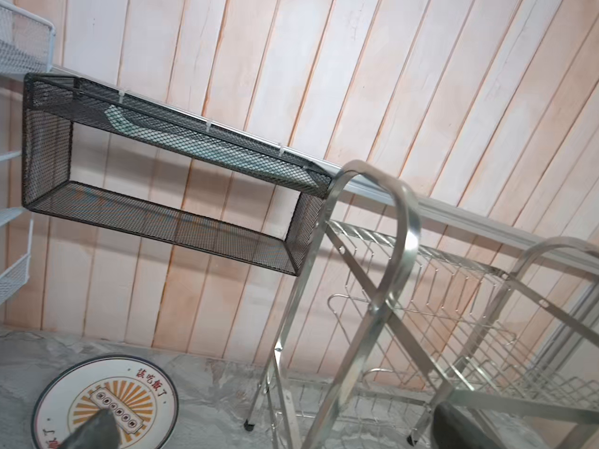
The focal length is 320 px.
Between pixel [509, 53] and pixel [595, 358], what's closest to the camera?
Pixel [509, 53].
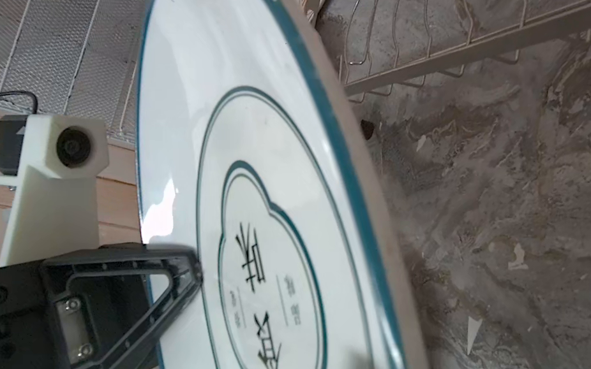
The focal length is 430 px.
Between pixel [473, 109] and pixel [94, 101], what's closest to the camera?
Pixel [473, 109].
